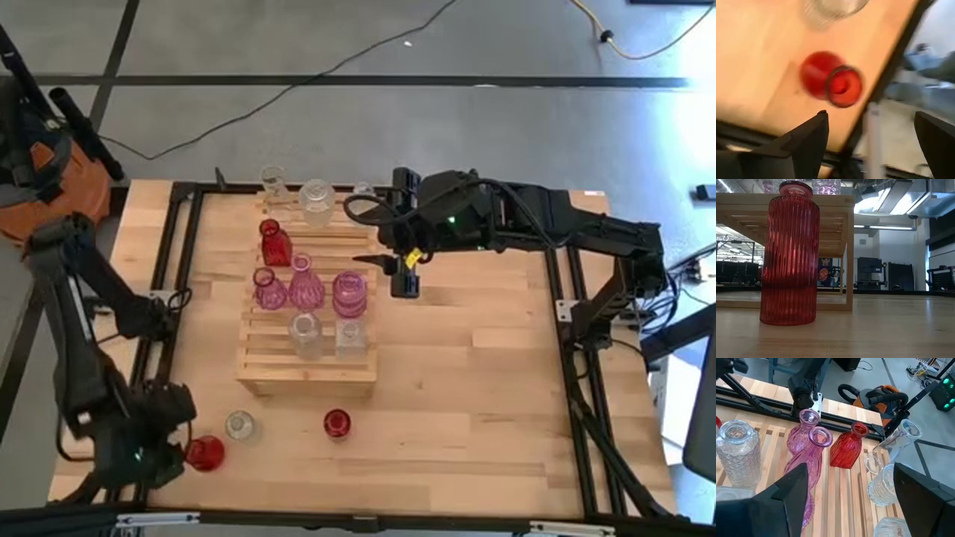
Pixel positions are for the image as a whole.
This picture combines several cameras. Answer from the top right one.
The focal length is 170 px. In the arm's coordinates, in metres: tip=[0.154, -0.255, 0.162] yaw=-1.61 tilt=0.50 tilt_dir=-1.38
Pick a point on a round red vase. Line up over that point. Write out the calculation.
Round red vase: pixel (831, 79)
Going straight down, the gripper lands at: (831, 91)
Offset right in the image ≈ 0.000 m
Offset up in the image ≈ 0.013 m
Image right, in the arm's axes = (cos(yaw), sin(yaw)) = (cos(-1.61), sin(-1.61)) = (-0.039, -0.999)
Image up, in the arm's axes = (-sin(yaw), cos(yaw)) = (0.999, -0.039)
Move = offset right * image right + offset up * image up = 0.000 * (-0.039, -0.999) + 0.013 * (0.999, -0.039) = (0.013, -0.001) m
Target = tip + move = (0.154, -0.255) + (0.013, -0.001) = (0.167, -0.256) m
Length of the move = sqrt(0.013^2 + (-0.001)^2) = 0.013 m
Lined up to begin with (within 0.02 m)? 0.013 < 0.02, so yes
